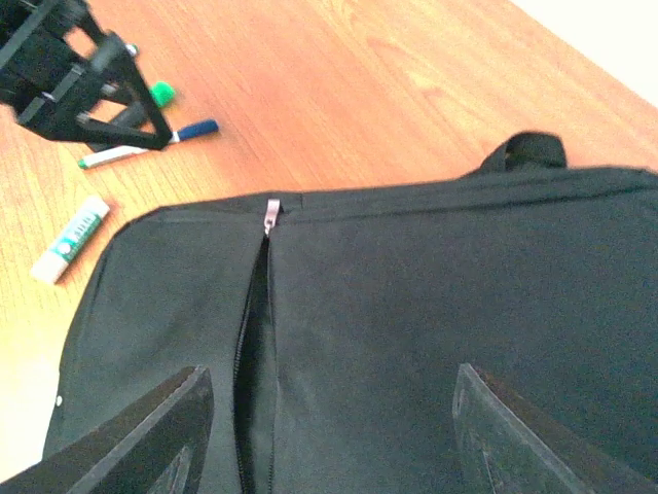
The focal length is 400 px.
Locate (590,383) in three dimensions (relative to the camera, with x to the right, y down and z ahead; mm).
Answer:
(135, 71, 205)

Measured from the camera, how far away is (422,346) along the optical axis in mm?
215

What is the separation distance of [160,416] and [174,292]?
185mm

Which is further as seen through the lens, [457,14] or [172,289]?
[457,14]

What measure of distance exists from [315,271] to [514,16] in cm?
48.2

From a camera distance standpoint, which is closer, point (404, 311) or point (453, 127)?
point (404, 311)

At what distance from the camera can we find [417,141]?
0.41 meters

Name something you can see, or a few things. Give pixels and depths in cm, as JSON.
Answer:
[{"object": "zip slit", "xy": [250, 340], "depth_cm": 21.9}]

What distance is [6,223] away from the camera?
371mm

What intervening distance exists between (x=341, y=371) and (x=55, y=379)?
241mm

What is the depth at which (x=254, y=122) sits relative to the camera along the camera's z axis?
0.43m

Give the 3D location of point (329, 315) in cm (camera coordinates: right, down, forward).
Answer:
(0.0, 3.8, 22.3)

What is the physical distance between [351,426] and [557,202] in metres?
0.20

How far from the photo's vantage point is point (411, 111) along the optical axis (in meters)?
0.43

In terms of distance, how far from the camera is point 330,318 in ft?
0.73

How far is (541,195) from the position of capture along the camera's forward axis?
273 mm

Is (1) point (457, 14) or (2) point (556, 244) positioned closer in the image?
(2) point (556, 244)

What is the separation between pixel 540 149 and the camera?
35.2 centimetres
